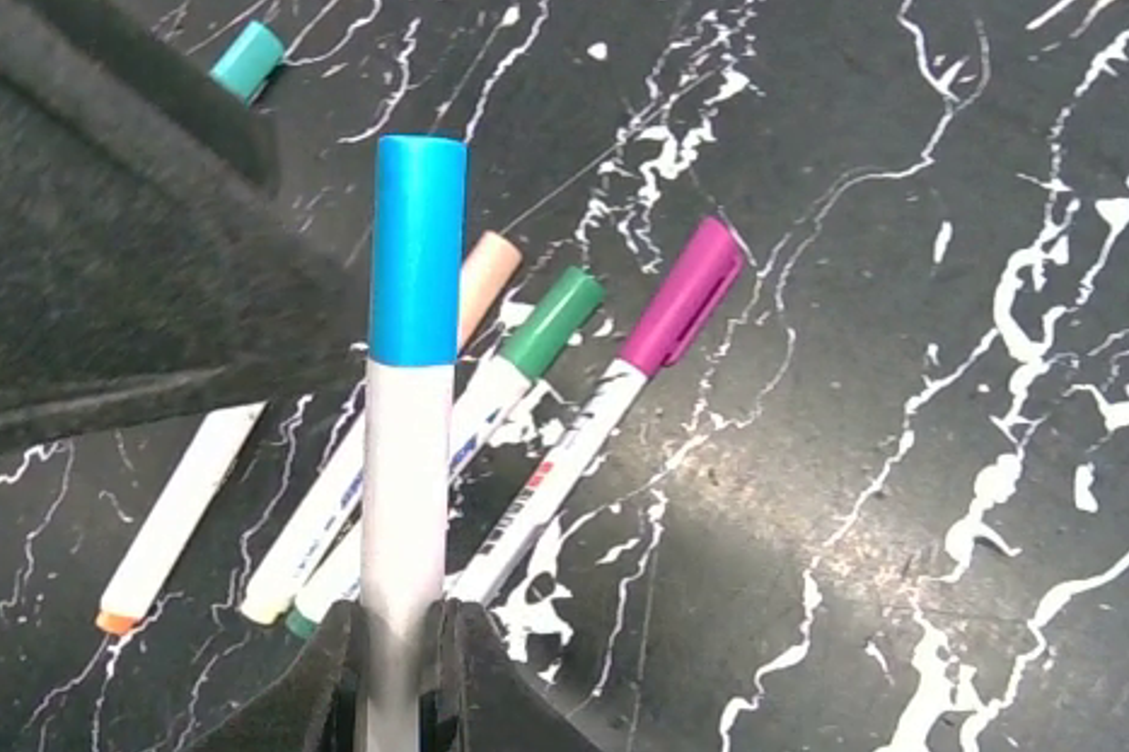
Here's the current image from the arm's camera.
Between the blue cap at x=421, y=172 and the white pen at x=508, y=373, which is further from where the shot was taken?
The white pen
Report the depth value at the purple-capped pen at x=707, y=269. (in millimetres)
237 mm
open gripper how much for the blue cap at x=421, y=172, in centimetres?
1.2 cm
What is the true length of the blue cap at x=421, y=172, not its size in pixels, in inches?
1.2 in
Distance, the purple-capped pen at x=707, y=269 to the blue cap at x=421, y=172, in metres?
0.132 m
